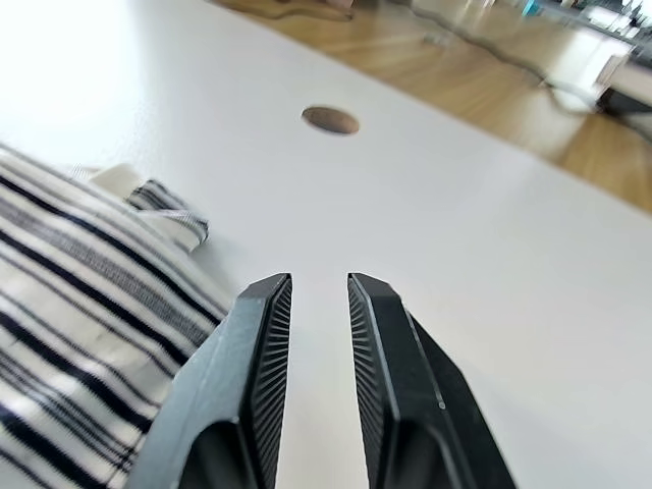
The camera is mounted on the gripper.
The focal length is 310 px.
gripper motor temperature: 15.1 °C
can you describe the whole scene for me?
a dark two-fingered gripper is held open over a white table with a round hole in it. on the left there's a bunched-up piece of light fabric with dark stripes. behind the table you can see a blurry wood-look floor with some cables on it.

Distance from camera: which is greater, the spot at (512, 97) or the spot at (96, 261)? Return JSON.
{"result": "spot at (512, 97)"}

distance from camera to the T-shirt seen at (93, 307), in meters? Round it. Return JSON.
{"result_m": 0.11}

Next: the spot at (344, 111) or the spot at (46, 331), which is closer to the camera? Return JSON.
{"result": "spot at (46, 331)"}

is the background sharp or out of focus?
out of focus

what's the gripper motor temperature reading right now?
the gripper motor is reading 15.1 °c.

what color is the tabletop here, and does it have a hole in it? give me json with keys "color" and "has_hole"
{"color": "white", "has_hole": true}

